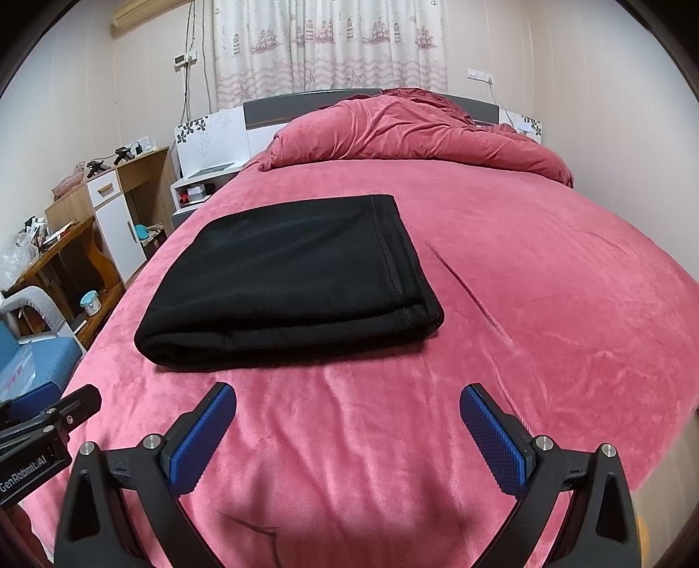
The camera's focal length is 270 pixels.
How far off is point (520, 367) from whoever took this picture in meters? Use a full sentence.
Point (520, 367) appears at a camera distance of 0.232m.
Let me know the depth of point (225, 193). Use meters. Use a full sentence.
The depth of point (225, 193) is 0.798m.
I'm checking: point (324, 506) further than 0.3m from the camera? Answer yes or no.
no
